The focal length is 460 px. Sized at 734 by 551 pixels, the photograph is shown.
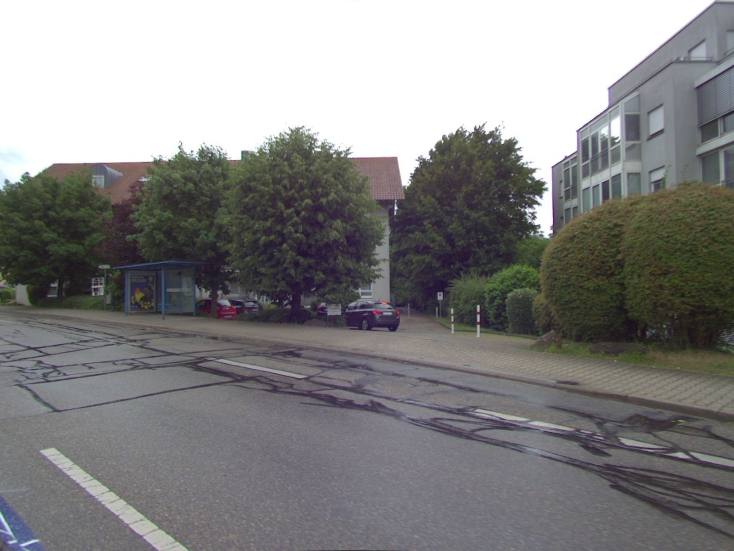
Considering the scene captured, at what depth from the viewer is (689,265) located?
805cm

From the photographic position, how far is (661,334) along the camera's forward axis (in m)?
9.19

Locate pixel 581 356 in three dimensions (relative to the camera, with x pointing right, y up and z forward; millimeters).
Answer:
(4449, -1629, 9598)

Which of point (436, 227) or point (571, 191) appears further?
point (436, 227)

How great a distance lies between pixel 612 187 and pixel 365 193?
517 inches

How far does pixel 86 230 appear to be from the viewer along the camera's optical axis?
100 ft

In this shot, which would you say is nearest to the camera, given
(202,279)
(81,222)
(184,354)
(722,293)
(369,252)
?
(722,293)

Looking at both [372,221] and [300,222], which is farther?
[372,221]

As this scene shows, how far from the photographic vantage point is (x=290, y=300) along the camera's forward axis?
1650 cm

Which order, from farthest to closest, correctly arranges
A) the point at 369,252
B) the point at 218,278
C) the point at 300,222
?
the point at 218,278 > the point at 369,252 > the point at 300,222

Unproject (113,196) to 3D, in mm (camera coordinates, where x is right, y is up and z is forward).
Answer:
(-20763, 6311, 36902)

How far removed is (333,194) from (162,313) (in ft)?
31.0

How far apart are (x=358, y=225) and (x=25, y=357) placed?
10.3m

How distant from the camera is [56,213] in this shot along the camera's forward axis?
28.4m

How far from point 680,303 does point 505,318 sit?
43.5 ft

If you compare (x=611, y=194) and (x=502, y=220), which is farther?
(x=502, y=220)

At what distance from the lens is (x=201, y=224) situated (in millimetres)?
20066

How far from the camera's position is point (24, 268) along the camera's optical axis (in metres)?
27.3

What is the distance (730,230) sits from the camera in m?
7.97

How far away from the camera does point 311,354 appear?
11.4m

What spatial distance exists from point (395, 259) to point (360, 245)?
20792mm

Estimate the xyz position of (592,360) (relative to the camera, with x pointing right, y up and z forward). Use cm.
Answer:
(449, -164, 922)

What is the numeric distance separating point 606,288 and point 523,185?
2311cm
